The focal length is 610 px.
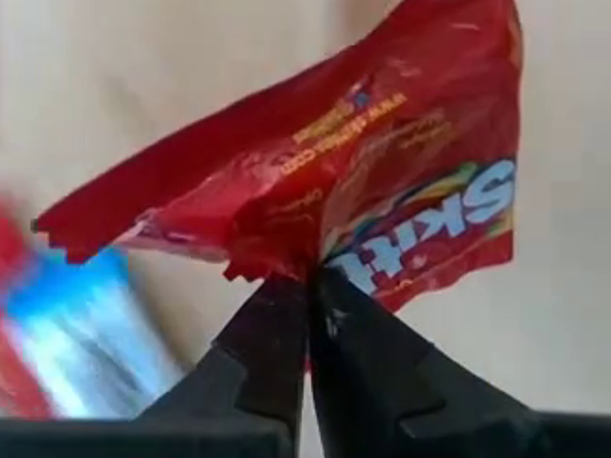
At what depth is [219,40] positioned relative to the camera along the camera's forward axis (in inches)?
5.50

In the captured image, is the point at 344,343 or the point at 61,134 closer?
the point at 344,343

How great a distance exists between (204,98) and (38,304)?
0.067 m

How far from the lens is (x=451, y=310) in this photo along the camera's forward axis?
0.154 meters

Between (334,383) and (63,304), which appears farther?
(63,304)

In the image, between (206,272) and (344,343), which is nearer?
(344,343)

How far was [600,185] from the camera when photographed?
5.60 inches

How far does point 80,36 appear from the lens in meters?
0.142

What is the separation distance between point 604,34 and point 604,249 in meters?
0.048

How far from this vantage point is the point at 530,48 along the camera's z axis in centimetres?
13.5

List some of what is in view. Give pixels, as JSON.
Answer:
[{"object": "red candy packet", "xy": [372, 159]}]

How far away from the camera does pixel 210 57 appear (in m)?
0.141

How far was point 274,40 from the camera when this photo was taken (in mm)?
139

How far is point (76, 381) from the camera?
14.9 centimetres

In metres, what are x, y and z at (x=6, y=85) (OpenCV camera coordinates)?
(-0.076, -0.036, 0.147)

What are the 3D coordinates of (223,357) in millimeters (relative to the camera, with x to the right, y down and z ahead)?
(-10, 15, 71)

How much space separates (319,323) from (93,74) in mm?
93

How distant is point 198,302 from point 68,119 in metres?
0.057
